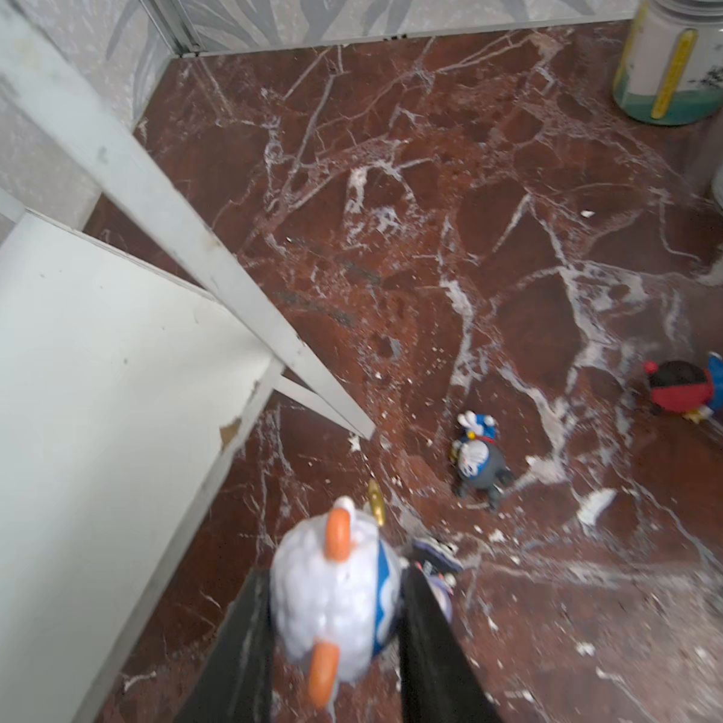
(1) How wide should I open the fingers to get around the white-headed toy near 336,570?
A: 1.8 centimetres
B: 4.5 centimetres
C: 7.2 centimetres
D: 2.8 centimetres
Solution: D
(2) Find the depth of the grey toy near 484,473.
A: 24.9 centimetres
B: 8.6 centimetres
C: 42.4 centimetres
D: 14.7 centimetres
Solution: A
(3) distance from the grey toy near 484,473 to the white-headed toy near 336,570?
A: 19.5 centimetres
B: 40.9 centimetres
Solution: A
